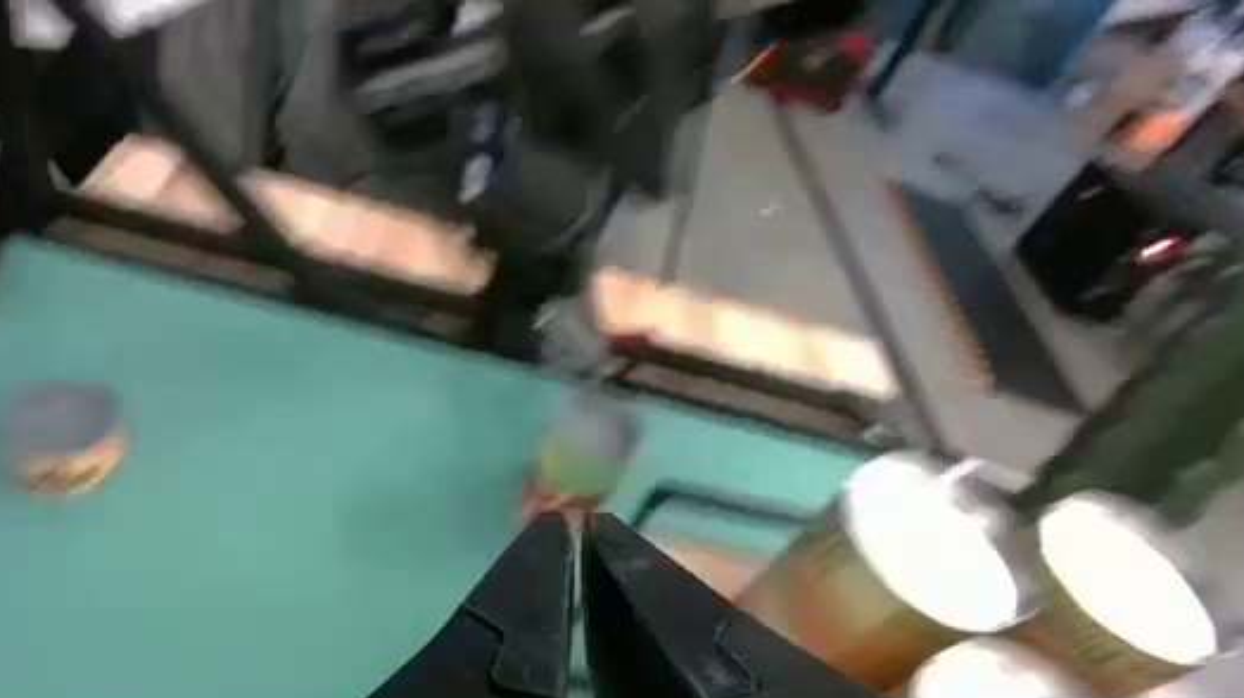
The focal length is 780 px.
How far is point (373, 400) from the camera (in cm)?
55.1
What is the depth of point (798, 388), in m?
0.706
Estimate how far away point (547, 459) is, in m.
0.488
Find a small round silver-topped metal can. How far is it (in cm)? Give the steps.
Position in the image: (65, 440)
Edges: (65, 383), (65, 492)
Span in pixels = 492 - 383 = 109 px
Actual span ≈ 6.5 cm
Depth = focal length · actual span / span in pixels = 780 · 6.5 / 109 = 46.5 cm
